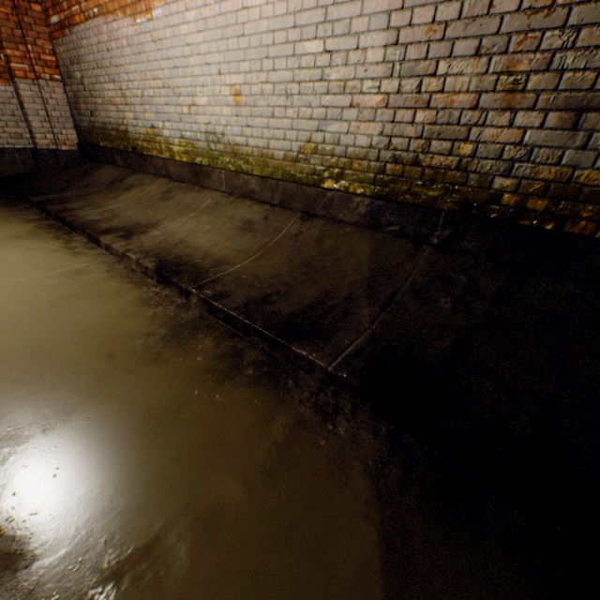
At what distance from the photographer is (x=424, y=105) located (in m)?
2.12

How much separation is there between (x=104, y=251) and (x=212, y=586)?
3.05 metres

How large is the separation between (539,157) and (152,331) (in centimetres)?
265

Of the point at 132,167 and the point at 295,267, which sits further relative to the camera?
the point at 132,167

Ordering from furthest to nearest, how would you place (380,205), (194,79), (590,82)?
(194,79) > (380,205) > (590,82)

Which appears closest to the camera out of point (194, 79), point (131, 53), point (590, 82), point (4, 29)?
point (590, 82)

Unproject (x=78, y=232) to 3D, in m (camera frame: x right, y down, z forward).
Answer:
(-2.50, -0.77, 3.38)

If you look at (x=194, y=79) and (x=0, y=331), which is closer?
(x=0, y=331)

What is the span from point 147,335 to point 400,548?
1.69 meters

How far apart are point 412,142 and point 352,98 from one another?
0.63 m

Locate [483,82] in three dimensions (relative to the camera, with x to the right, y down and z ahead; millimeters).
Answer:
(1148, -1359, 1879)

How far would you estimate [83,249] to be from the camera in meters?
3.04

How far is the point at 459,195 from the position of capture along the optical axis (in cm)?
218

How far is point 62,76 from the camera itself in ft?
18.0

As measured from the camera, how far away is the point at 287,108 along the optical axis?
111 inches

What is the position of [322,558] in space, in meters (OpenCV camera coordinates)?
(0.07, 0.82, 0.95)

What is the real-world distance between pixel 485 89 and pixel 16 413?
309 centimetres

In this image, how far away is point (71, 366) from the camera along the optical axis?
1620mm

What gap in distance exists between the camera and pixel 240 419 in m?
1.39

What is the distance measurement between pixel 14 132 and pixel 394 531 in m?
8.11

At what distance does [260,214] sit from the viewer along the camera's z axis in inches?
121

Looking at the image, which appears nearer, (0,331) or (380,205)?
(0,331)

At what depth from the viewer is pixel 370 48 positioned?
2.20 meters
